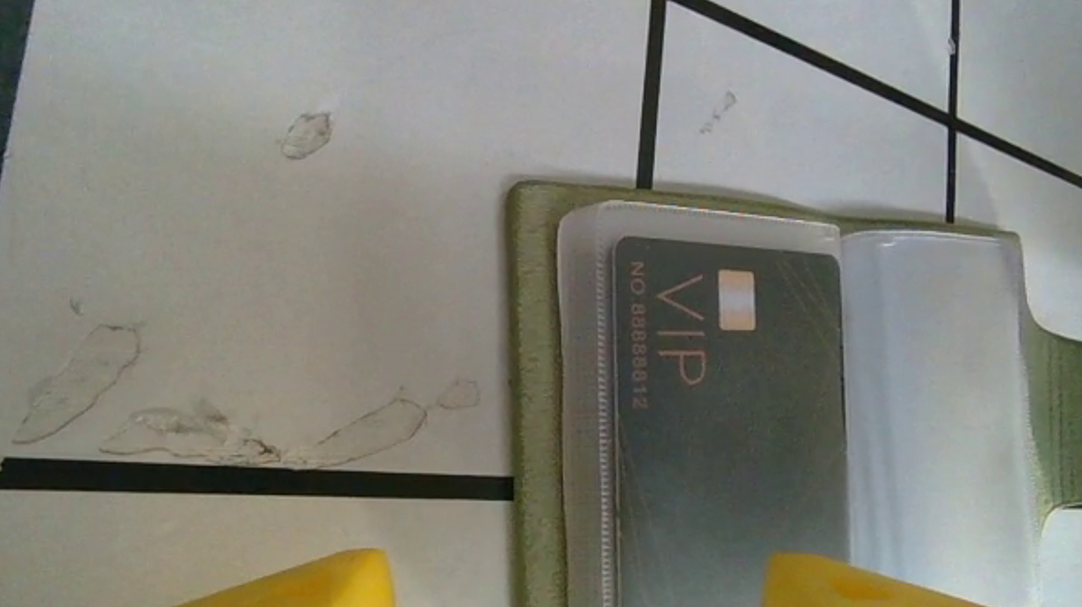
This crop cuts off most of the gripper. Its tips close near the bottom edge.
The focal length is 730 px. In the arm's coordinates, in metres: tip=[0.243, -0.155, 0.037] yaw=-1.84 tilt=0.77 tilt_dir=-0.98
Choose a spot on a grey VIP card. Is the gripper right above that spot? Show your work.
Grey VIP card: at (732, 486)
Where the gripper would land: (477, 545)
Offset right in the image: about 0.045 m
Offset up in the image: about 0.007 m
Image right, in the arm's axes = (cos(yaw), sin(yaw)) = (cos(-1.84), sin(-1.84)) = (-0.266, -0.964)
Image up, in the arm's axes = (-sin(yaw), cos(yaw)) = (0.964, -0.266)
Move = offset right * image right + offset up * image up = 0.045 * (-0.266, -0.964) + 0.007 * (0.964, -0.266) = (-0.005, -0.045) m
New position = tip + move = (0.243, -0.155) + (-0.005, -0.045) = (0.238, -0.200) m
Distance to move = sqrt((-0.005)^2 + (-0.045)^2) = 0.045 m
Lined up (within 0.02 m)? 0.045 >= 0.02, so no
